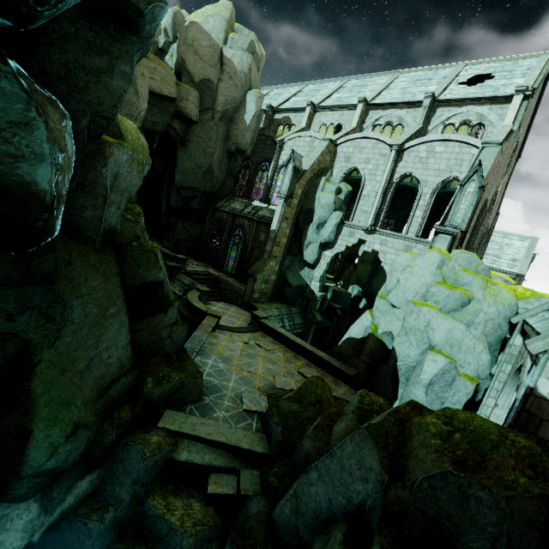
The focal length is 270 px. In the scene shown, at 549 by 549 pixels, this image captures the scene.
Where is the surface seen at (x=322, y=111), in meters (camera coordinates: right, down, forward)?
(5.03, -17.27, 29.02)

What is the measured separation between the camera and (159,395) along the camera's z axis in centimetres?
895

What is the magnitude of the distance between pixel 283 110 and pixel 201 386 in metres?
32.1

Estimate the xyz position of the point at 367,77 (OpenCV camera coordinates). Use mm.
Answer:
(10447, -22098, 30812)

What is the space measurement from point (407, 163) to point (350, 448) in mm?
20810

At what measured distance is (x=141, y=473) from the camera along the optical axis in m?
7.33

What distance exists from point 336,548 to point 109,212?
979 cm

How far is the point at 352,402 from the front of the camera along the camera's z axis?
8242 mm

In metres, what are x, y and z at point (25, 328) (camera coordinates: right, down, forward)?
(-5.83, 1.27, 6.42)

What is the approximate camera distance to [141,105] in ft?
38.4

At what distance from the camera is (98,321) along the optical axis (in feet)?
25.0

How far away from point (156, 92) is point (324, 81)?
22.5 meters

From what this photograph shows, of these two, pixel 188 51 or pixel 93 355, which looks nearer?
pixel 93 355

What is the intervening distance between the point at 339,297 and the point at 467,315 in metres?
20.8

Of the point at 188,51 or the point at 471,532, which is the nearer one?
the point at 471,532

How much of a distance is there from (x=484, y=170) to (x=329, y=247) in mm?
11467

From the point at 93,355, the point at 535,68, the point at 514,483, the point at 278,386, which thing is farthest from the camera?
the point at 535,68

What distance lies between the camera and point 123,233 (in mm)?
9617

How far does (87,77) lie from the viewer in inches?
219

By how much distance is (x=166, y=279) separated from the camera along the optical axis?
10.5 meters

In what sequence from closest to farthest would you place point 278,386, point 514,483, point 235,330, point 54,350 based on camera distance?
point 514,483 → point 54,350 → point 278,386 → point 235,330

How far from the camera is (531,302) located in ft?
37.0

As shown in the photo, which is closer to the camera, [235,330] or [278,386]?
[278,386]
